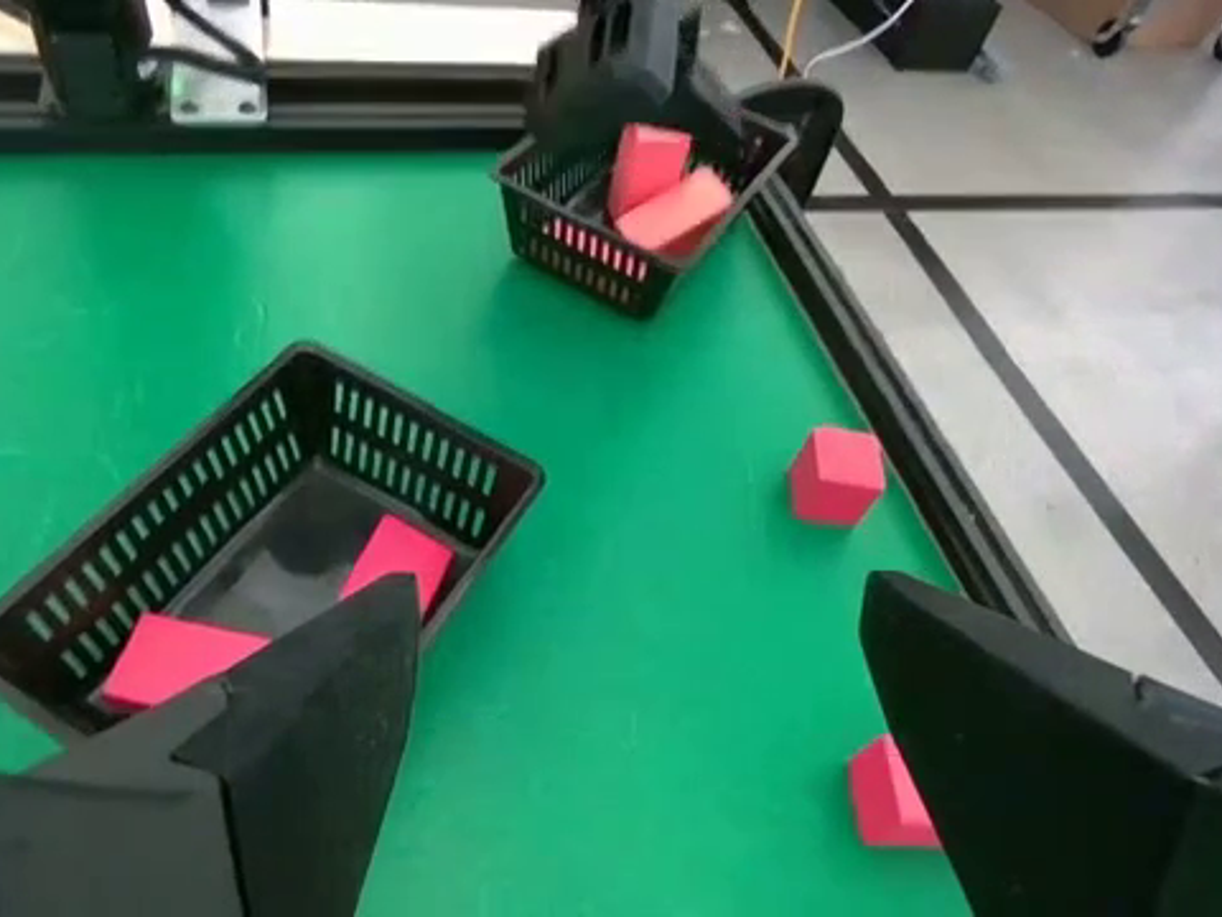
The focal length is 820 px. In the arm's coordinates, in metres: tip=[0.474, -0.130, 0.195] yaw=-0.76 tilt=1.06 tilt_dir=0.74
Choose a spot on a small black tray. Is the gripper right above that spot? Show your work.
Small black tray: at (579, 250)
Where the gripper would land: (511, 914)
Offset right in the image ≈ 0.016 m
Offset up in the image ≈ 0.286 m
Image right, in the arm's axes = (cos(yaw), sin(yaw)) = (cos(-0.76), sin(-0.76)) = (0.725, -0.689)
Image up, in the arm's axes = (-sin(yaw), cos(yaw)) = (0.689, 0.725)
Move = offset right * image right + offset up * image up = 0.016 * (0.725, -0.689) + 0.286 * (0.689, 0.725) = (0.209, 0.196) m
Target = tip + move = (0.474, -0.130) + (0.209, 0.196) = (0.683, 0.066) m
Distance to move = sqrt(0.209^2 + 0.196^2) = 0.287 m
Lined up (within 0.02 m)? 0.287 >= 0.02, so no
